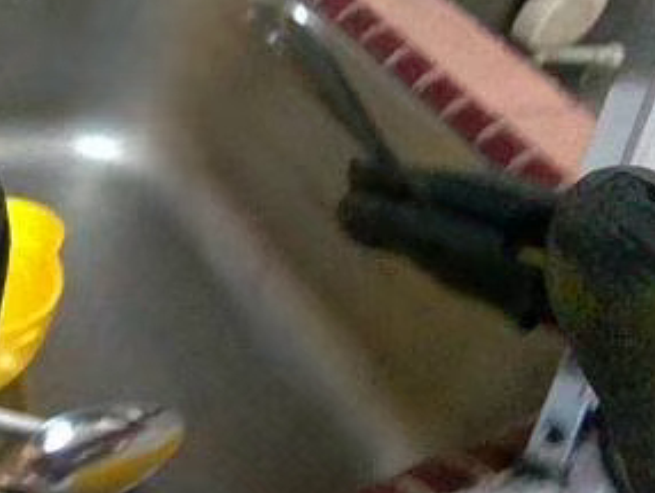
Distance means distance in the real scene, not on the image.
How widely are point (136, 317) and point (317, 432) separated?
0.323 ft

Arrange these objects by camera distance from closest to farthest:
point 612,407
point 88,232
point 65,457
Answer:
1. point 612,407
2. point 65,457
3. point 88,232

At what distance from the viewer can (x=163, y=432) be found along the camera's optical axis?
35.5 cm

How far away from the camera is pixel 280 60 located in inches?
17.73

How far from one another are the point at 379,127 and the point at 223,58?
10.1 centimetres

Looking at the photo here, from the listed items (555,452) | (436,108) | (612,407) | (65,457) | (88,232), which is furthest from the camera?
(88,232)

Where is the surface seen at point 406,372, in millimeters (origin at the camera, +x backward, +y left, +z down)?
(-422, -34, 55)

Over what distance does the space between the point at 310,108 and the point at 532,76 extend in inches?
4.15

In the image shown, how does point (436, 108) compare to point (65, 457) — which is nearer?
point (65, 457)

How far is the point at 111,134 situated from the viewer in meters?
0.483

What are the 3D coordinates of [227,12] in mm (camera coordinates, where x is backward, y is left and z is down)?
(-456, 50, -118)

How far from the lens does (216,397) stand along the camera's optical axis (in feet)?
1.377

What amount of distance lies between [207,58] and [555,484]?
324 millimetres

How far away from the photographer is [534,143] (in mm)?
384

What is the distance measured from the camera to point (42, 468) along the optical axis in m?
0.343

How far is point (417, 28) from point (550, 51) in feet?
0.972

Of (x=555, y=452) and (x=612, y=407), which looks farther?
(x=555, y=452)

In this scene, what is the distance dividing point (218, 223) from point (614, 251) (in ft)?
1.287

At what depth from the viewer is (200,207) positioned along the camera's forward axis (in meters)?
0.482

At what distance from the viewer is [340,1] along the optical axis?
0.437 metres

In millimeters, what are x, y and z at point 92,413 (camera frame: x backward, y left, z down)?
(-351, 90, 64)

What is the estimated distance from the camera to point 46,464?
342mm

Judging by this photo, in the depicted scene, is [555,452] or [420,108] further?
[420,108]
